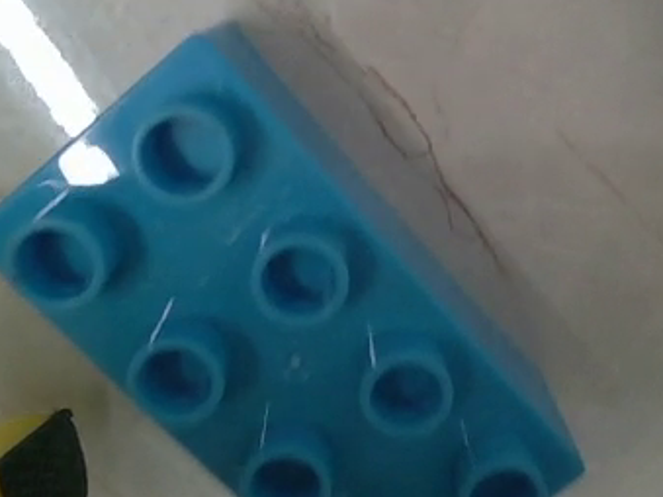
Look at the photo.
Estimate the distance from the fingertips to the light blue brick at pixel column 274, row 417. 20 millimetres
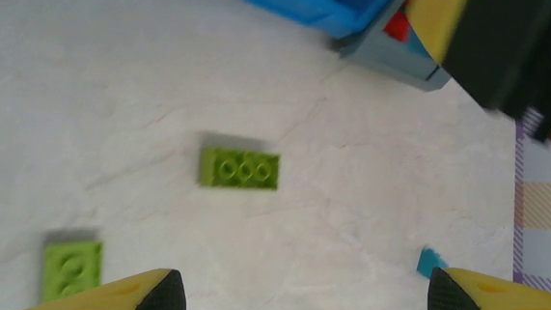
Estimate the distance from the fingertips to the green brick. 215 millimetres
